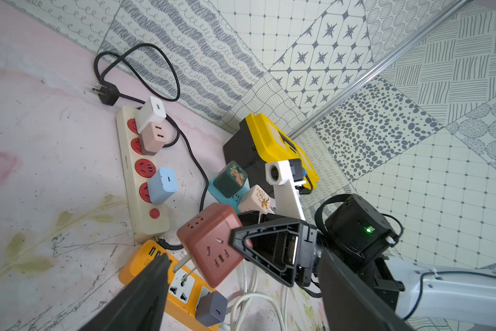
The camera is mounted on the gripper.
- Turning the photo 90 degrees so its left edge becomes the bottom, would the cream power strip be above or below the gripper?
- Below
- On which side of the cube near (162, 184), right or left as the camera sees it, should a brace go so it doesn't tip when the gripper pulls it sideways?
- Right
